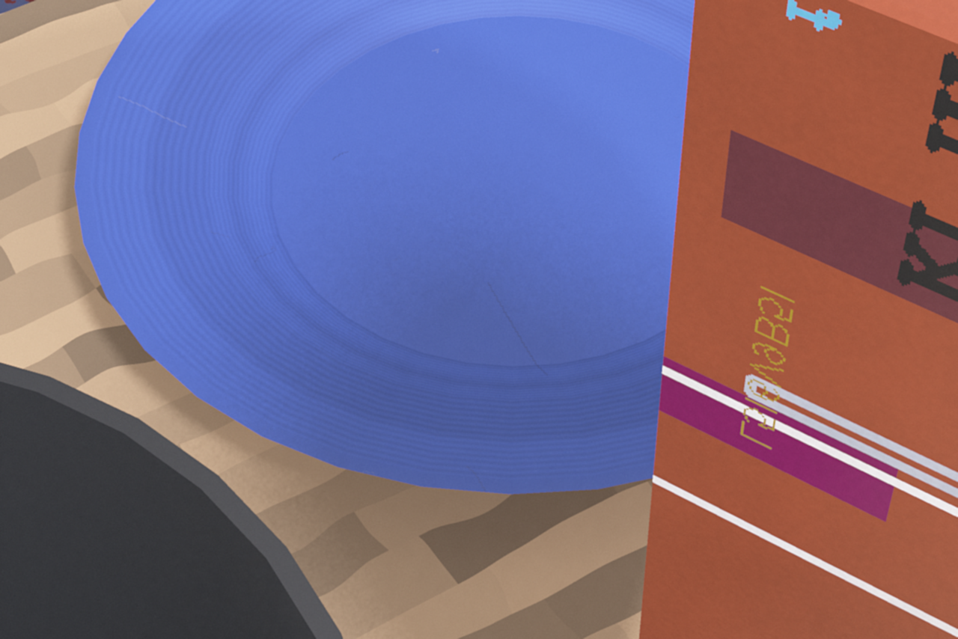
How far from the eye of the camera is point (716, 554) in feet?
0.769

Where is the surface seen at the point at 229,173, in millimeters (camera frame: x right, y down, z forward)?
(-52, -30, 429)

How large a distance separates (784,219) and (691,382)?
0.098 feet

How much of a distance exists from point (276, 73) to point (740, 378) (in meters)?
0.256

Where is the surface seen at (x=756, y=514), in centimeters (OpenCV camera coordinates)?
(3.0, 2.1, 22.5)

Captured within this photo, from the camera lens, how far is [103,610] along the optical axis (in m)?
0.317

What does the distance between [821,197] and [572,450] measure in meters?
0.192

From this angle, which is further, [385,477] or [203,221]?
[203,221]

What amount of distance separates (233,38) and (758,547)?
0.253m

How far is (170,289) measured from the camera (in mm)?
401

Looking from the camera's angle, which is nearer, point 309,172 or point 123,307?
point 123,307

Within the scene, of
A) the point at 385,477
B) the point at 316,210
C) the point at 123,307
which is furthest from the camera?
the point at 316,210

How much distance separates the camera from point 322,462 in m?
0.391

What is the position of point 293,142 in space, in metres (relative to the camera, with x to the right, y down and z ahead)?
(-0.039, -0.038, 0.441)

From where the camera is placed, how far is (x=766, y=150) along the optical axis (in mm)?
186

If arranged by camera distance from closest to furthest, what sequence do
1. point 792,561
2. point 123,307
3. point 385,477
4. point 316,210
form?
point 792,561 < point 385,477 < point 123,307 < point 316,210

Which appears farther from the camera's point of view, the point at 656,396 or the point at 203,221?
the point at 203,221

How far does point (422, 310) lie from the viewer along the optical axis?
41.0cm

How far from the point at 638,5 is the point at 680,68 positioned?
2.0 cm

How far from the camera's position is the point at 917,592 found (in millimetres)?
217

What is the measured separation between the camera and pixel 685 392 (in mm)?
217

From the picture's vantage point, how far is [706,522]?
231mm

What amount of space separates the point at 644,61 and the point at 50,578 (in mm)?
197
